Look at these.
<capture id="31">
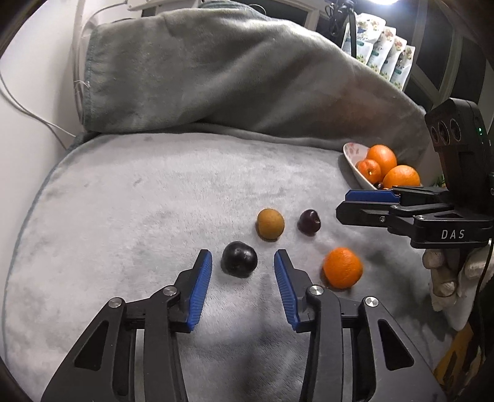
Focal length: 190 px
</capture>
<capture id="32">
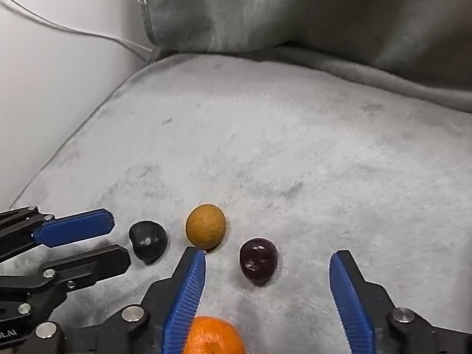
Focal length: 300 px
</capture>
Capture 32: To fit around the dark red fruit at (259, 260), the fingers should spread 2.0 centimeters.
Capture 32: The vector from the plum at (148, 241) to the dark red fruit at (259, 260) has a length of 7.8 centimeters.
